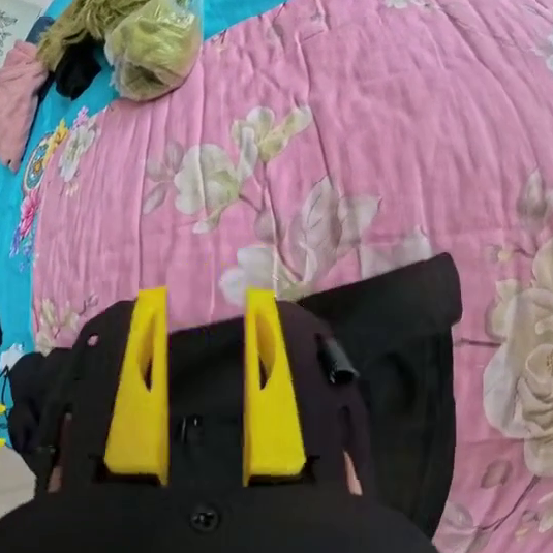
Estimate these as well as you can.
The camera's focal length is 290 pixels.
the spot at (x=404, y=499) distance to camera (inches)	8.7
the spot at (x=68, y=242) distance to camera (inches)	17.4
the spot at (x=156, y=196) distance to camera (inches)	13.9
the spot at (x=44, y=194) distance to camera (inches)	20.3
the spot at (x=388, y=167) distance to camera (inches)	10.0
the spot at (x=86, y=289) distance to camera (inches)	16.0
